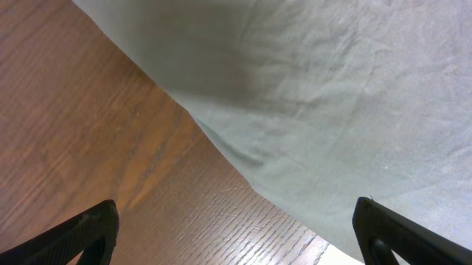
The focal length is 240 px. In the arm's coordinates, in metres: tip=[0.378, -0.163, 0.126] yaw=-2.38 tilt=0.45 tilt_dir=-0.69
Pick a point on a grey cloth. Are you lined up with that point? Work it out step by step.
Grey cloth: pixel (320, 85)
Where the gripper would land: (241, 175)
Error right in the image ≈ 0.061 m
Error up in the image ≈ 0.073 m
Image right, in the arm's axes = (cos(yaw), sin(yaw)) = (cos(-2.38), sin(-2.38)) = (-0.724, -0.690)
Image up, in the arm's axes = (-sin(yaw), cos(yaw)) = (0.690, -0.724)
Move = error right · image right + error up · image up = 0.061 · (-0.724, -0.690) + 0.073 · (0.690, -0.724) = (0.006, -0.095) m
Target = tip + move = (0.378, -0.163) + (0.006, -0.095) = (0.384, -0.258) m
Length of the move = √(0.006² + (-0.095)²) = 0.095 m
Lined up (within 0.02 m)? 0.095 ≥ 0.02, so no
